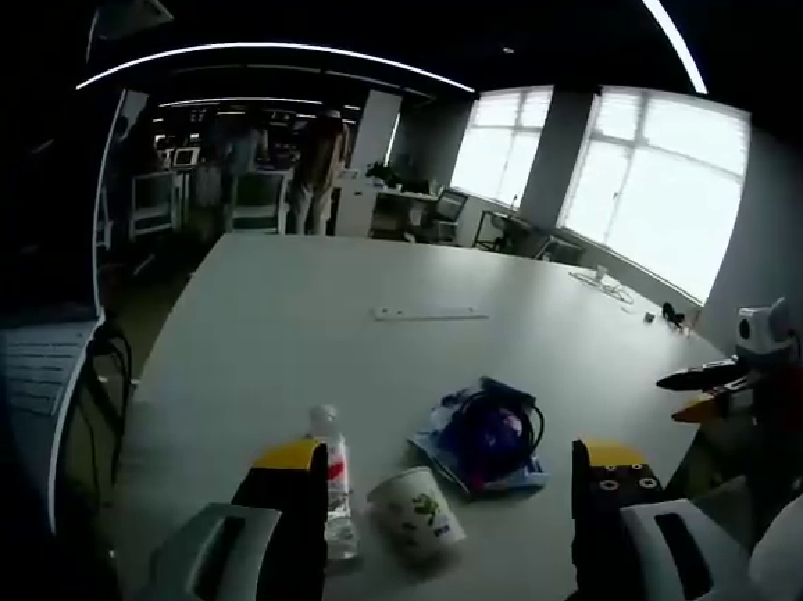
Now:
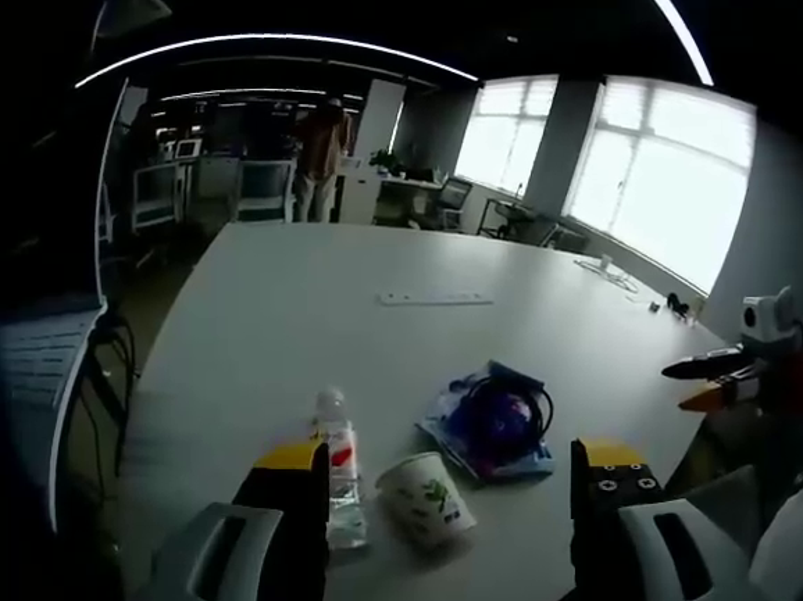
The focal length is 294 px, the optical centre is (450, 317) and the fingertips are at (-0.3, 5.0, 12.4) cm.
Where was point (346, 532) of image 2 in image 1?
[338, 544]
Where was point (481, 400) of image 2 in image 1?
[472, 415]
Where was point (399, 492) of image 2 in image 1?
[389, 506]
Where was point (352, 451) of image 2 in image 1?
[344, 465]
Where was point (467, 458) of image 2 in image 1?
[458, 473]
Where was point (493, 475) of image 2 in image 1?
[484, 489]
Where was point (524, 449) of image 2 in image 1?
[515, 463]
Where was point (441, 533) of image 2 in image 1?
[430, 547]
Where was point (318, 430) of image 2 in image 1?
[313, 438]
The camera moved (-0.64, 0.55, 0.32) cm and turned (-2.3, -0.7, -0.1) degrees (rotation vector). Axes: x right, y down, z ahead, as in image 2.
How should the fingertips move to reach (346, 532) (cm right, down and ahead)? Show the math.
Match in image 1: (338, 544)
Lens distortion: too large to triangulate
Depth by eye ≈ 19.8 cm
Right of the camera ≈ -9.3 cm
Down from the camera ≈ 19.3 cm
Offset = (right, down, depth) − fingertips = (-9.3, 19.3, 19.8) − (-0.3, 5.0, 12.4) = (-9.0, 14.3, 7.4) cm
Between the fingers? no
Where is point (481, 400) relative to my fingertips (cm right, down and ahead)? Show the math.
Match in image 1: (472, 415)
Lens distortion: small
With the camera's turn undone = (472, 415) rotated by (2.3, 0.7, 0.1) degrees = (475, 402)
Disparity in x = 475 − 481 = -6 px, too small to triangulate
Depth by eye ≈ 36.0 cm
Right of the camera ≈ 3.9 cm
Down from the camera ≈ 10.6 cm
Offset = (right, down, depth) − fingertips = (3.9, 10.6, 36.0) − (-0.3, 5.0, 12.4) = (4.2, 5.6, 23.6) cm
Between the fingers? no
